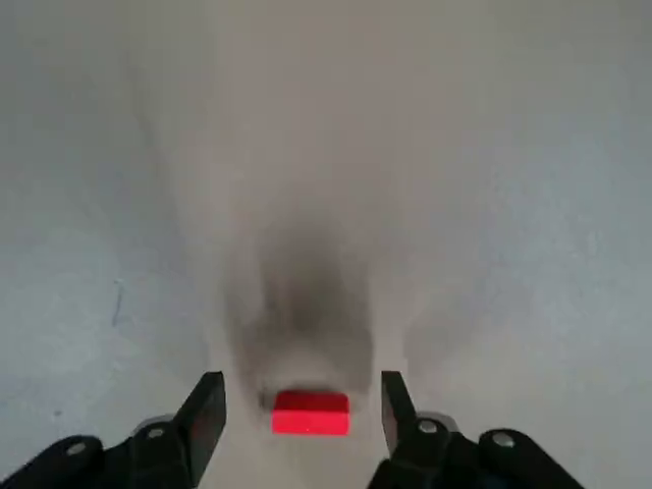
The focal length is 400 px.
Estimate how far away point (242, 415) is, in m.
0.173
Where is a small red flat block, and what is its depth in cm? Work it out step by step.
Position in the image: (311, 413)
Opposite edges: (271, 413), (349, 413)
Size in pixels = 349 − 271 = 78 px
True size ≈ 3.2 cm
Depth = focal length × true size ÷ size in pixels = 400 × 3.2 ÷ 78 = 16.4 cm
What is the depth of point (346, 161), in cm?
14.7
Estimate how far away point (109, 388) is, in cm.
17.2
